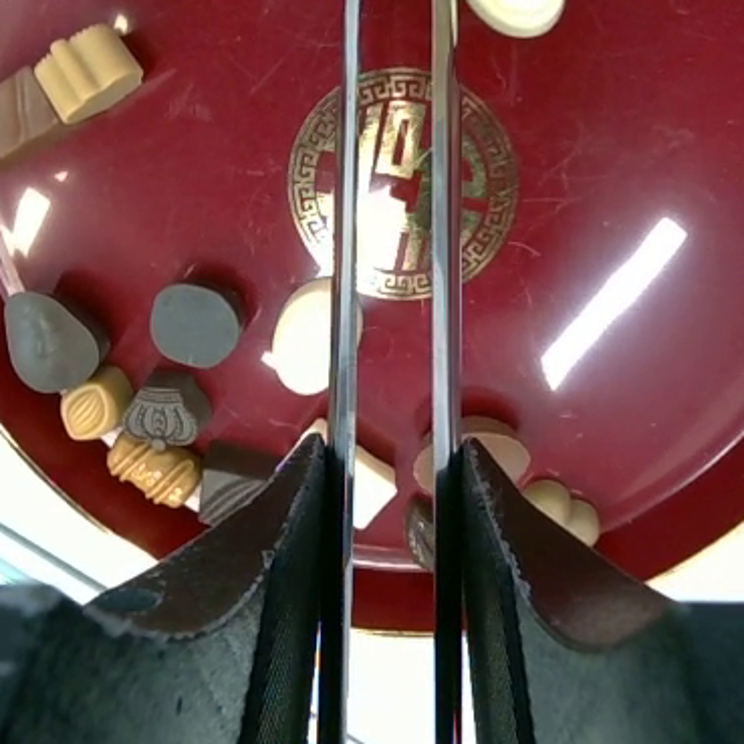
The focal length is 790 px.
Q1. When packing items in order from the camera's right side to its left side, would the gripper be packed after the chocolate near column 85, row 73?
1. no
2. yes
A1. 1.

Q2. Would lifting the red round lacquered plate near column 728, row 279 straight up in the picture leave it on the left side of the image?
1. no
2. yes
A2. 1.

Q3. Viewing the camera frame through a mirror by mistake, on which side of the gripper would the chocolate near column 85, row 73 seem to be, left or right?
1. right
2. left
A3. 1.

